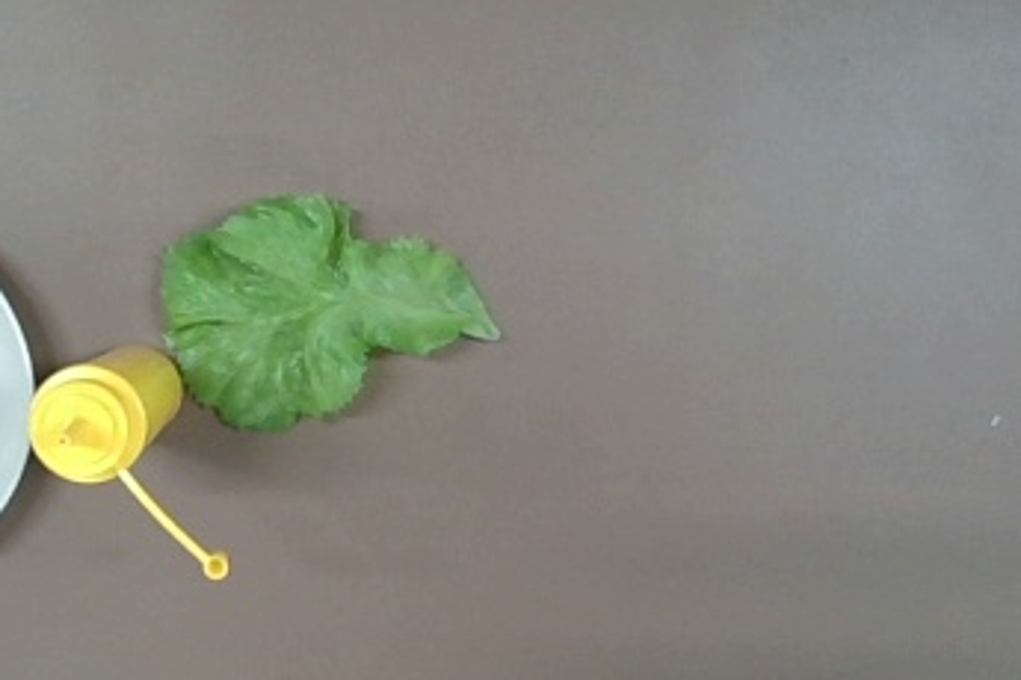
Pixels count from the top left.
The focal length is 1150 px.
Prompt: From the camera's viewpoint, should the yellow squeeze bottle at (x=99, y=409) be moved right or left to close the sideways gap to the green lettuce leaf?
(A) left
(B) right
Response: (B)

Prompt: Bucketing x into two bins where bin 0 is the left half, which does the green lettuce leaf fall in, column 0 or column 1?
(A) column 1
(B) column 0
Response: (B)

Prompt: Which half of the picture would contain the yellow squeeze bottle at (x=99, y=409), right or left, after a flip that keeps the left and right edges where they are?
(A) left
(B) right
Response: (A)

